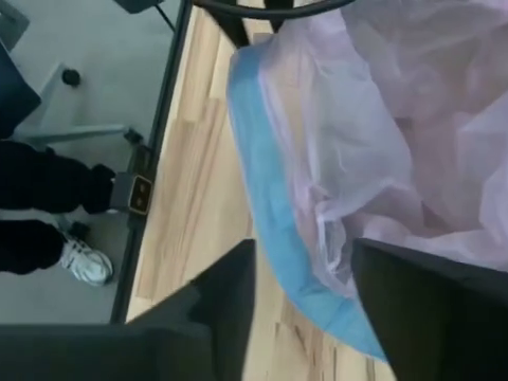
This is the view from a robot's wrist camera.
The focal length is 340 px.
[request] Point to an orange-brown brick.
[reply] orange-brown brick not found
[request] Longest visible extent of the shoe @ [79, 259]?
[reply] 0.176 meters
